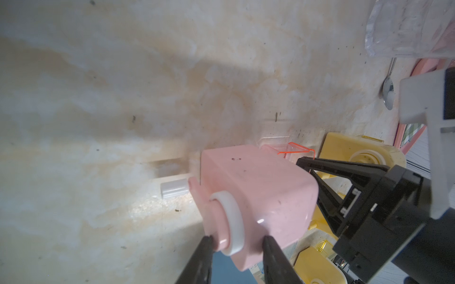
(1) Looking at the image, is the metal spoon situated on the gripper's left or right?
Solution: Right
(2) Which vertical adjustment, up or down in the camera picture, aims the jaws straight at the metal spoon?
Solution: Up
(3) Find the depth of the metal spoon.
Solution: Approx. 11.2 inches
